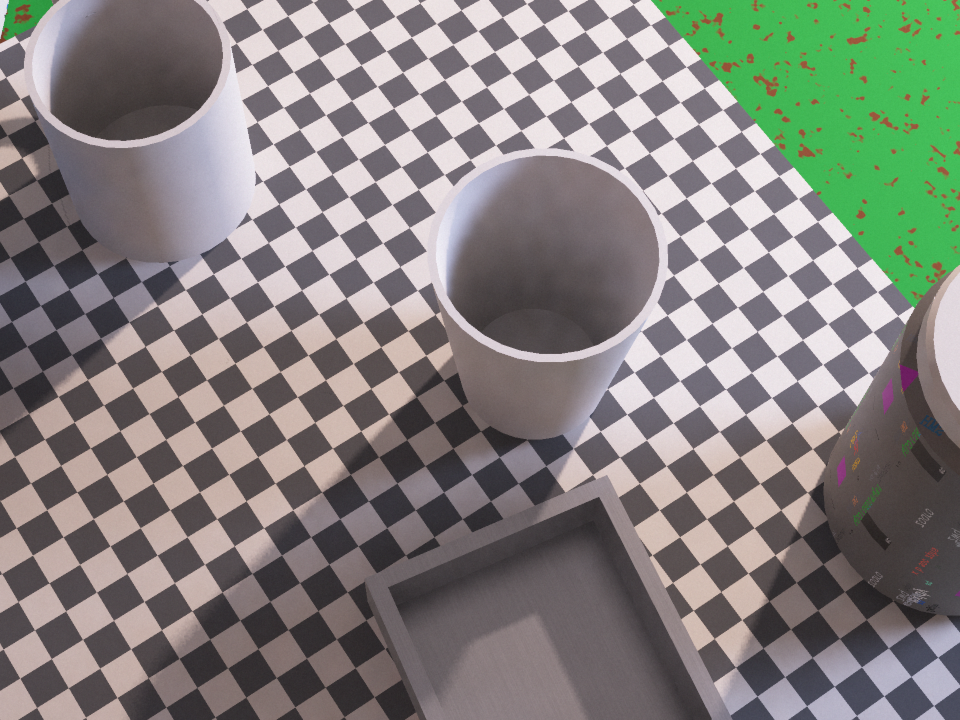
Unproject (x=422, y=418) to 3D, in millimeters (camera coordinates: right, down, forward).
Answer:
(-23, 23, 670)

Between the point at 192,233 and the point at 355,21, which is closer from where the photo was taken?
the point at 192,233

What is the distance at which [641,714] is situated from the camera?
62.1cm

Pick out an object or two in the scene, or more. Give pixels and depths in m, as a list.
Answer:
- cup [544,284]: 0.670 m

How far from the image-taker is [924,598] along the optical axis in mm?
623

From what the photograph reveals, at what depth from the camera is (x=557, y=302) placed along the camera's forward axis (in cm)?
67.8

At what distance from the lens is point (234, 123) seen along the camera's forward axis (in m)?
0.650

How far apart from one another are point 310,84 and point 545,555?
0.761ft

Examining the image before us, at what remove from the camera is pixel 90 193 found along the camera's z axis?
65.3 cm

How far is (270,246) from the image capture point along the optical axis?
0.699 metres

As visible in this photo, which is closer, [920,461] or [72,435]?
[920,461]

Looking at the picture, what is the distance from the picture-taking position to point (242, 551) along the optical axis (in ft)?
2.120

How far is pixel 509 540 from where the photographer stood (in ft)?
2.051

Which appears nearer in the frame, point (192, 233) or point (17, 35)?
point (192, 233)

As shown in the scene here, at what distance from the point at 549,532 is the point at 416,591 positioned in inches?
2.14

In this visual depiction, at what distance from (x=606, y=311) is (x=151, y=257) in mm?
186

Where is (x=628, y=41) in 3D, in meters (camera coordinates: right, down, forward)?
(0.065, -0.139, 0.743)

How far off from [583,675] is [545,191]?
17.8cm
